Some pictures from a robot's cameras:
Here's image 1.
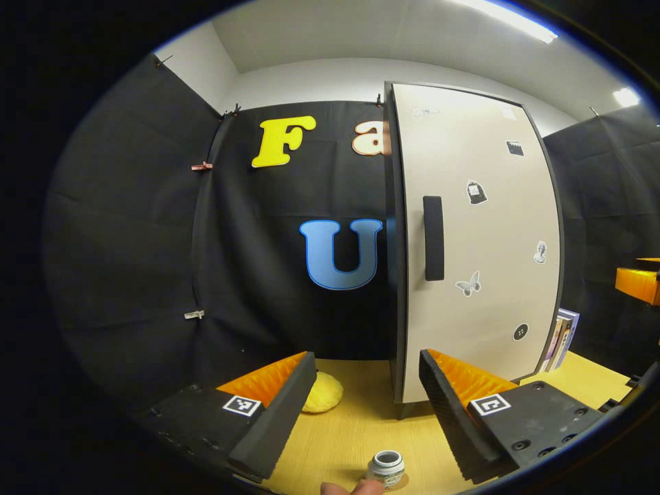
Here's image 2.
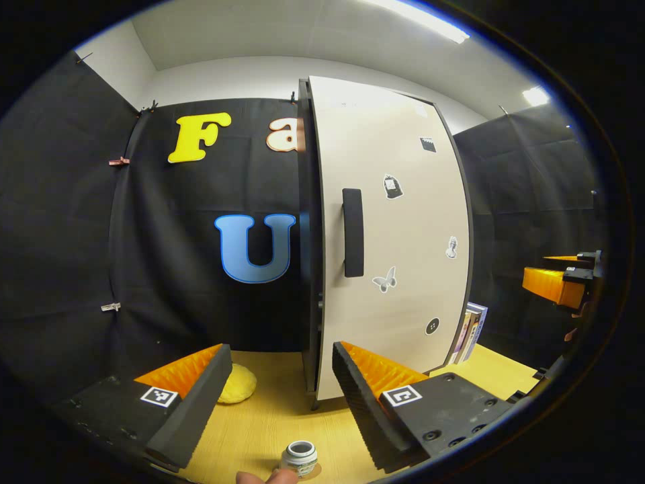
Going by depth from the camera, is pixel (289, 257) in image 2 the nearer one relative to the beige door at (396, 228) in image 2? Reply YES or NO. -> NO
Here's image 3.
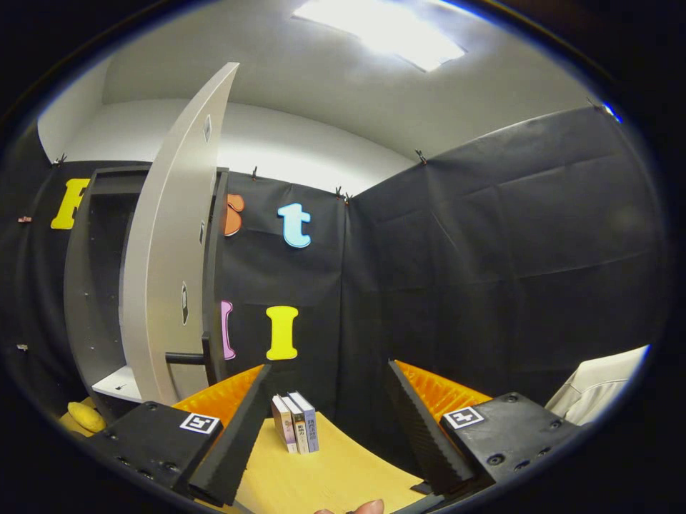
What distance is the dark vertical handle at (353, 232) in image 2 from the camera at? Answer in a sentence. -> In camera coordinates, the dark vertical handle at (353, 232) in image 2 has a depth of 310 mm.
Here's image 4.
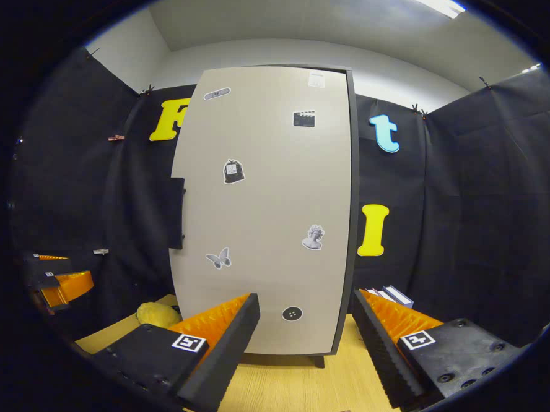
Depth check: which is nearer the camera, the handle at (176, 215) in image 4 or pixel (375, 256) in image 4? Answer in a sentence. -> In the comparison between the handle at (176, 215) in image 4 and pixel (375, 256) in image 4, the closer to the camera is the handle at (176, 215) in image 4.
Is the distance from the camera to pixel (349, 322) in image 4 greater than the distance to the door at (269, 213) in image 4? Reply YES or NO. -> YES
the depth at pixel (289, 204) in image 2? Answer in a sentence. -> Looking through the camera, pixel (289, 204) in image 2 is about 840 mm away.
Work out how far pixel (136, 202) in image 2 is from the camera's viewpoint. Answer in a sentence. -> In camera coordinates, pixel (136, 202) in image 2 has a depth of 652 mm.
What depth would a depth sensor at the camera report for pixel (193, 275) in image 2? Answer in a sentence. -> The estimated depth of pixel (193, 275) in image 2 from the camera is 721 mm.
